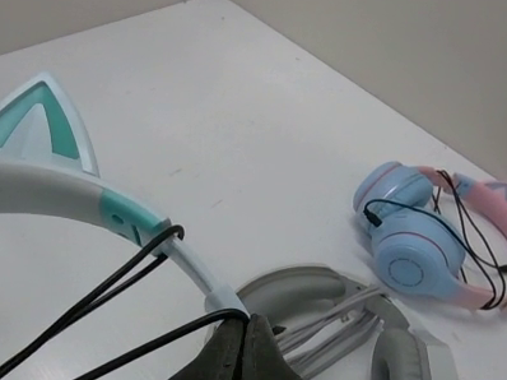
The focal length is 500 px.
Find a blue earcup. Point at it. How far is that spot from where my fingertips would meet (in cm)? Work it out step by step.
Where the fingertips would meet: pixel (246, 327), depth ≈ 14.9 cm
Blue earcup: pixel (417, 256), depth ≈ 45.1 cm
Ahead = object depth − fingertip depth = 45.1 − 14.9 = 30.2 cm
Right of the fingertips ≈ 14.2 cm
Down from the fingertips ≈ -2.4 cm
Straight-line distance = √(ahead² + right² + down²) = √(30.2² + 14.2² + (-2.4)²) = 33.5 cm
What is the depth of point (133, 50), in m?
0.691
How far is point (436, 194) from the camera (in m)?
0.568
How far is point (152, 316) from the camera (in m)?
0.446
